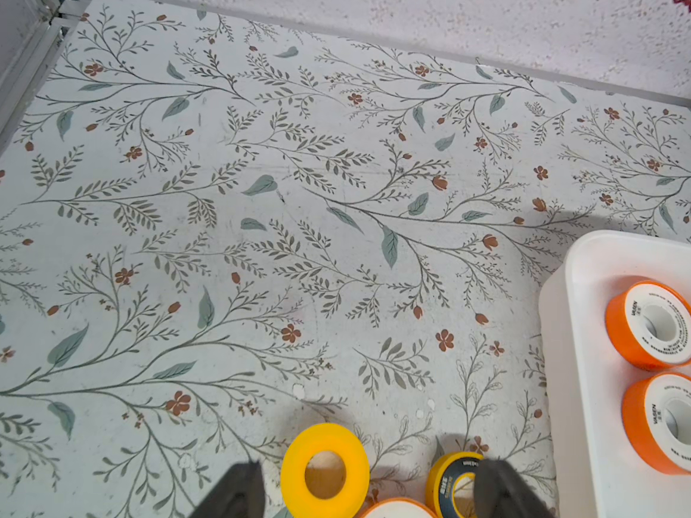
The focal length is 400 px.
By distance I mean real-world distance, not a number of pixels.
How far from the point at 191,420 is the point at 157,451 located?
2.6cm

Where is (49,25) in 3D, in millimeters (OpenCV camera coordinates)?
(-308, -231, 449)

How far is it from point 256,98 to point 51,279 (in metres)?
0.228

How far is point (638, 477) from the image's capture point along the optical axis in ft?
0.938

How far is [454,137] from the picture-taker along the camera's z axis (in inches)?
16.17

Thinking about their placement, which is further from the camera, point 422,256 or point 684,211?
point 684,211

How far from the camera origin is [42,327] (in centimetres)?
31.1

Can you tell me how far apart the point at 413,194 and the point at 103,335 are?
0.899 feet

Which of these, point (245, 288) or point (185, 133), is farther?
point (185, 133)

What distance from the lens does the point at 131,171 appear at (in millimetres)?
368

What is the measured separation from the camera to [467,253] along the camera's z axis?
0.359 meters

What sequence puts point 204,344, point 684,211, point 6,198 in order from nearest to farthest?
1. point 204,344
2. point 6,198
3. point 684,211

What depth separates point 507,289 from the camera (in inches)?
13.65

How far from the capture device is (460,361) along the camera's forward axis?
319mm

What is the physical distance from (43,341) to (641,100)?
2.103 feet

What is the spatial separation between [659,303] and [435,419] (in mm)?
217

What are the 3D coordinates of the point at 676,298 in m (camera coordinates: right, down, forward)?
(0.286, 0.032, 0.321)

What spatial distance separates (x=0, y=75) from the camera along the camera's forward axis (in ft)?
1.423

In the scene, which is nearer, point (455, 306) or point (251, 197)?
point (455, 306)

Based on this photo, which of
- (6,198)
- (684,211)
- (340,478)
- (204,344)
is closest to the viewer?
(340,478)

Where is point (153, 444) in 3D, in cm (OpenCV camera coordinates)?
(-12.8, 11.8, 28.5)

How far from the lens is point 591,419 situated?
244 millimetres

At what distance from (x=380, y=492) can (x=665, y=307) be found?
0.276 meters
